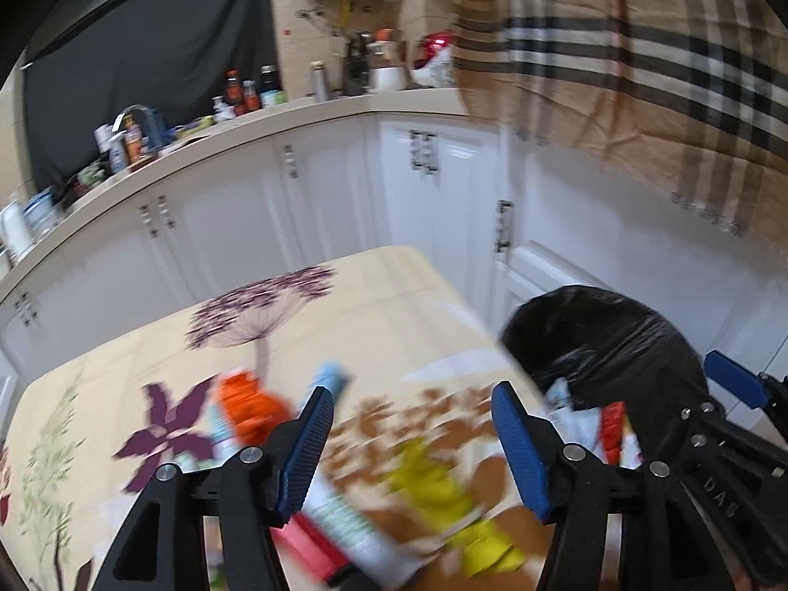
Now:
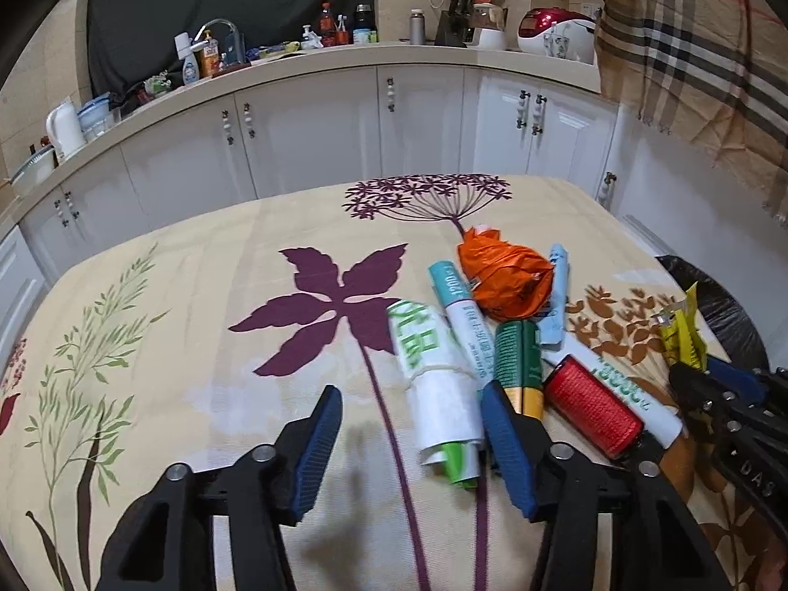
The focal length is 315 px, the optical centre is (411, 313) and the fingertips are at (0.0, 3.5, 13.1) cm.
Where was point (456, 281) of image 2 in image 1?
[222, 422]
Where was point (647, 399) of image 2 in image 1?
[373, 537]
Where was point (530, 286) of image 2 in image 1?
[260, 430]
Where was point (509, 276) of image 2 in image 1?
[241, 423]
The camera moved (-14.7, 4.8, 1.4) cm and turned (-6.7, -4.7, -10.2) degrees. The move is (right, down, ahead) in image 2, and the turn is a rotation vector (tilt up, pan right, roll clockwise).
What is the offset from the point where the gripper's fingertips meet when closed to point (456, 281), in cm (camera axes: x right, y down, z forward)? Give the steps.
Same point in image 1: (222, 422)
Lens distortion: too large to triangulate
Depth ≈ 17.9 cm
Right of the camera = (x - centre x) × depth / focal length = (456 - 411) × 17.9 / 315 = 2.6 cm
Down from the camera = (y - centre y) × depth / focal length = (281 - 313) × 17.9 / 315 = -1.8 cm
From the fingertips = (right, down, depth) - fingertips = (2.6, -1.8, 17.9) - (0.0, 3.5, 13.1) = (2.6, -5.3, 4.8) cm
Between the fingers? no
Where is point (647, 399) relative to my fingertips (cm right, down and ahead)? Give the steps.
Same point in image 1: (373, 537)
Lens distortion: too large to triangulate
Depth ≈ 12.2 cm
Right of the camera ≈ 12.0 cm
Down from the camera ≈ 4.4 cm
From the fingertips = (right, down, depth) - fingertips = (12.0, 4.4, 12.2) - (0.0, 3.5, 13.1) = (12.0, 0.9, -0.9) cm
Between the fingers? no
